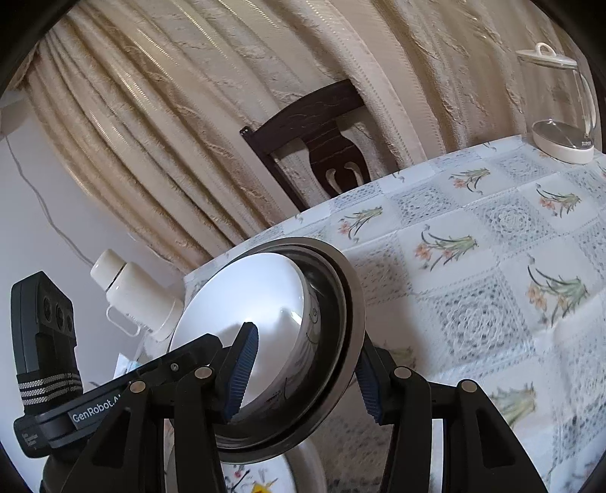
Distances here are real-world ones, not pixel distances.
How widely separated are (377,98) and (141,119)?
0.714 metres

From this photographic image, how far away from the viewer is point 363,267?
0.945 ft

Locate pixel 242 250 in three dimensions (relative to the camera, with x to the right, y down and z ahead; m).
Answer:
(-0.137, -0.036, 0.509)

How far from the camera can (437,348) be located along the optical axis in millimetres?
171

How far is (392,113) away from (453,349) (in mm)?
504

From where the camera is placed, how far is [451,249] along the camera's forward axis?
8.93 inches

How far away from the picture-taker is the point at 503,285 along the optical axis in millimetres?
163

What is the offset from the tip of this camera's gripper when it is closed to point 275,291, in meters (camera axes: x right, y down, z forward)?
(-0.021, -0.020, 0.029)

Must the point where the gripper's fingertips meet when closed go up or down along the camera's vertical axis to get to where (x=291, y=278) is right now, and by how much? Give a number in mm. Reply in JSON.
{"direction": "up", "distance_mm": 30}

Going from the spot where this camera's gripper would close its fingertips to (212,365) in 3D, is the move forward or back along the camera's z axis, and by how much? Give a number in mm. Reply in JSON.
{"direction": "back", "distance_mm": 46}

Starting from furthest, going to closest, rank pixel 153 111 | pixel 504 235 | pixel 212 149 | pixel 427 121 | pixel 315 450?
pixel 212 149 → pixel 153 111 → pixel 427 121 → pixel 504 235 → pixel 315 450

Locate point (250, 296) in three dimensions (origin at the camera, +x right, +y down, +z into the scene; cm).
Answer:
(-4.0, 2.2, 17.2)

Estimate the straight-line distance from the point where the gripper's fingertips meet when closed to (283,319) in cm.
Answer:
3.0

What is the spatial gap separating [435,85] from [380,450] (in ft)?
2.329

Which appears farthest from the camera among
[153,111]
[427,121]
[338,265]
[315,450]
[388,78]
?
[153,111]

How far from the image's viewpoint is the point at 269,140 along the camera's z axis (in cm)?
61.7

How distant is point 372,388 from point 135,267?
553 mm

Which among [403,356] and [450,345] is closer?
[450,345]

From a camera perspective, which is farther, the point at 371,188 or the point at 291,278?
the point at 371,188

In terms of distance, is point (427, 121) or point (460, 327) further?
point (427, 121)

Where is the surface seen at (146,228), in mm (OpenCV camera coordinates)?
(-735, -179, 900)

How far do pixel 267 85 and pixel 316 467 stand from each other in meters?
0.777

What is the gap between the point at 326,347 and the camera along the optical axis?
106 millimetres

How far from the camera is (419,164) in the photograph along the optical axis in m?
0.354

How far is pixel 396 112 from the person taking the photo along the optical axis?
1.383 feet

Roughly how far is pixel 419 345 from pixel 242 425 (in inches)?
6.37

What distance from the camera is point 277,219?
83.8cm
